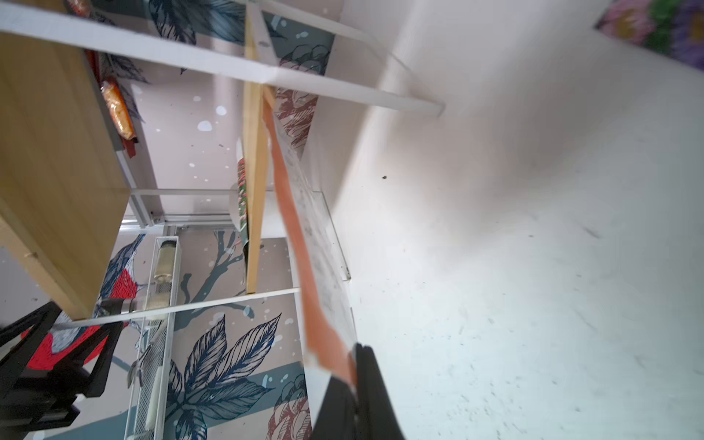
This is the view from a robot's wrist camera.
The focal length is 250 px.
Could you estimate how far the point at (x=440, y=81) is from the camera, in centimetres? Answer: The depth is 23.8 centimetres.
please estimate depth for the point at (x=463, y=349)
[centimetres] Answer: Its depth is about 21.5 centimetres.
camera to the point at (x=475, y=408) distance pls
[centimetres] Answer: It's about 20.4 centimetres away.
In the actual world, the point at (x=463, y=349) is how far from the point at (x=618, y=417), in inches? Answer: I get 3.8 inches.
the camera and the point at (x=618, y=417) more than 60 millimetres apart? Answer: yes
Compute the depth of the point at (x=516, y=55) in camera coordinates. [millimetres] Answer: The depth is 175 millimetres.
